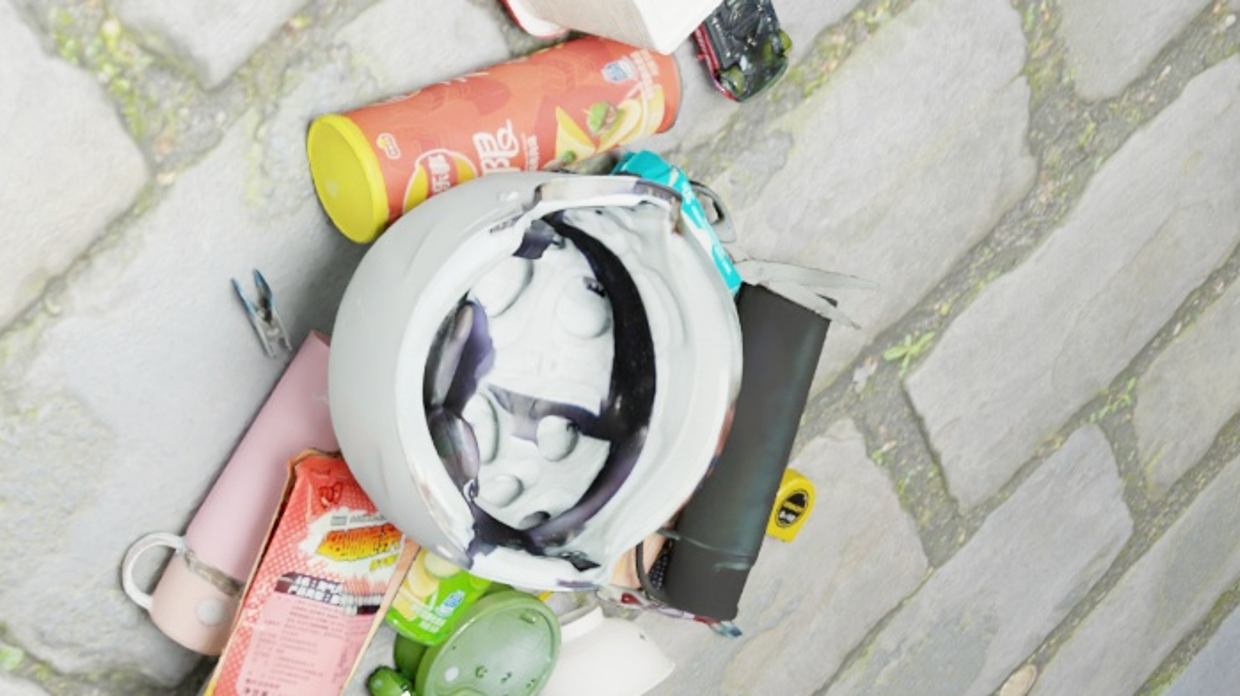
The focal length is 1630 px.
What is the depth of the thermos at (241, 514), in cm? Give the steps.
Edges: (326, 338), (157, 627)
Actual size across the view ~ 19.8 cm
Size in the image = sqrt((326 - 157)**2 + (627 - 338)**2) = 335 px
Distance = focal length * actual size / size in the image = 1630 * 19.8 / 335 = 96.3 cm
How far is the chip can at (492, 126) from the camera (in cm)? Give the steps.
Edges: (314, 190), (673, 57)
Actual size across the view ~ 21.7 cm
Size in the image = sqrt((673 - 314)**2 + (190 - 57)**2) = 383 px
Distance = focal length * actual size / size in the image = 1630 * 21.7 / 383 = 92.4 cm
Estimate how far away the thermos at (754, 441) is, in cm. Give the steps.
Edges: (790, 299), (683, 612)
Actual size across the view ~ 23.7 cm
Size in the image = sqrt((790 - 683)**2 + (612 - 299)**2) = 331 px
Distance = focal length * actual size / size in the image = 1630 * 23.7 / 331 = 116.7 cm
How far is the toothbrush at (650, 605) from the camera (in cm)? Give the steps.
Edges: (599, 591), (743, 631)
Actual size across the view ~ 11.9 cm
Size in the image = sqrt((743 - 599)**2 + (631 - 591)**2) = 149 px
Distance = focal length * actual size / size in the image = 1630 * 11.9 / 149 = 130.2 cm
